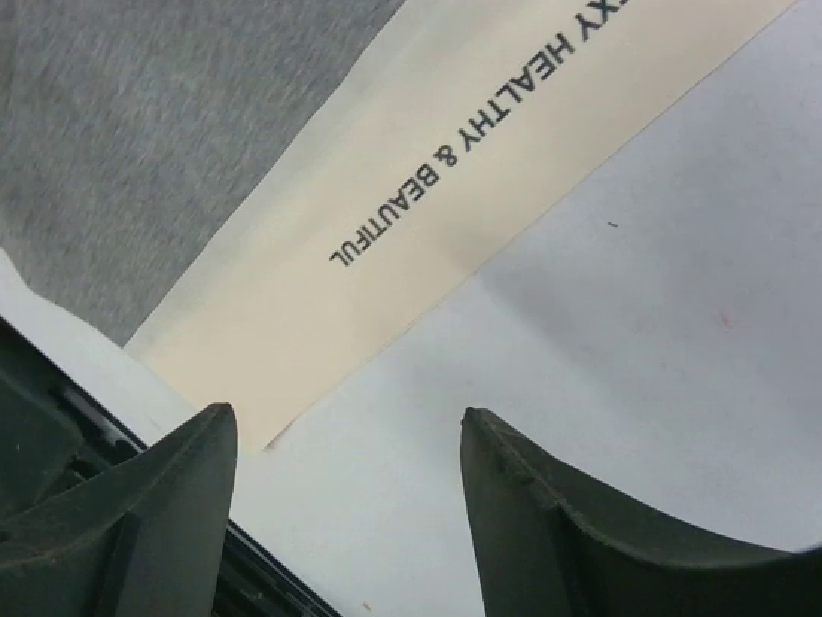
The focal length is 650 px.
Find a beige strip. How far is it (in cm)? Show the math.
Pixel: (480, 124)
Edges: (374, 55), (522, 230)
Size in pixels = sqrt((522 - 374)^2 + (230 - 55)^2) = 229 px
Physical size ≈ 7.1 cm
Distance from the camera = focal length * physical size / size in pixels = 650 * 7.1 / 229 = 20.2 cm
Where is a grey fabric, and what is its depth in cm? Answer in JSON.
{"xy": [93, 106], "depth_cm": 23.5}
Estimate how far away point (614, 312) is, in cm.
21.0
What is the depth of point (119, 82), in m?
0.228
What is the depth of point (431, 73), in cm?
19.4
